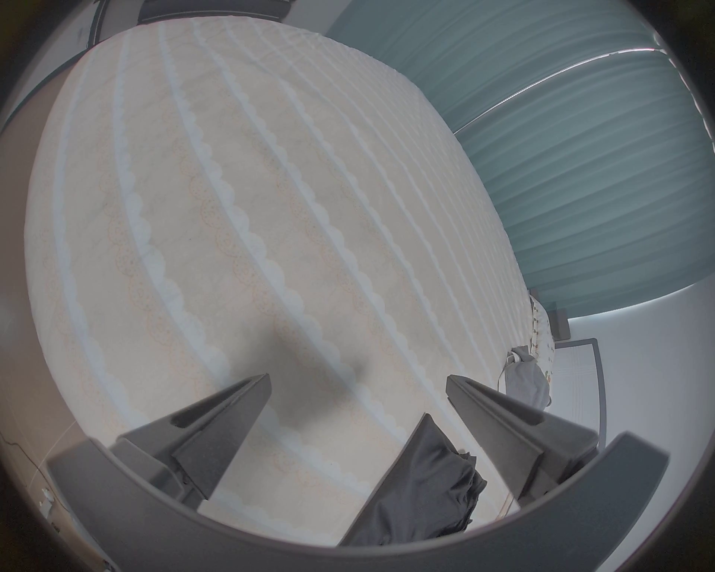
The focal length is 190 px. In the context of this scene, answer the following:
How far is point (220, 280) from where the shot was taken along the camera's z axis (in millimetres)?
129

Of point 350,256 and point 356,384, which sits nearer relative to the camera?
point 356,384

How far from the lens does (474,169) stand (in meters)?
0.820

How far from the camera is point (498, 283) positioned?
54.6 cm

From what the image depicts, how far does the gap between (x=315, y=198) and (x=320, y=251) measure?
6.3cm

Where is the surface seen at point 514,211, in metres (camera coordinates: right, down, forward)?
(1.131, -0.538, 1.089)

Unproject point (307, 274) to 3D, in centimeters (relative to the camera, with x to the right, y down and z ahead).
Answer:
(-4.5, -1.1, 17.5)

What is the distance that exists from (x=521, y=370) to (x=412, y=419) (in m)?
0.437

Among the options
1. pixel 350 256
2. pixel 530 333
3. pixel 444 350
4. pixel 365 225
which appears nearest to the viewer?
pixel 350 256

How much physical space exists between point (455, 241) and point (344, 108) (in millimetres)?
348

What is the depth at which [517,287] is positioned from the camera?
30.81 inches

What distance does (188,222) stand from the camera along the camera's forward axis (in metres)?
0.120

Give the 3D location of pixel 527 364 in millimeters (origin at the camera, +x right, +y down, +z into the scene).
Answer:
(479, 218, 408)

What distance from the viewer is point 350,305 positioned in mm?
194

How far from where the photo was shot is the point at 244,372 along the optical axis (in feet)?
0.409

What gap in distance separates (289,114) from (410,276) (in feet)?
0.928

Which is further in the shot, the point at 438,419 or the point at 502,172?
the point at 502,172

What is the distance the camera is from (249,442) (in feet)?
0.361

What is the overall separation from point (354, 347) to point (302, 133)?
269mm

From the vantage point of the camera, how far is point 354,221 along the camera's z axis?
222 mm

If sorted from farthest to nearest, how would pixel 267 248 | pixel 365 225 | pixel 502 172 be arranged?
pixel 502 172 > pixel 365 225 > pixel 267 248

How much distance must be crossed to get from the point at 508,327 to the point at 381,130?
68.6 cm

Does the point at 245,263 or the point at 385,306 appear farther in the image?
the point at 385,306
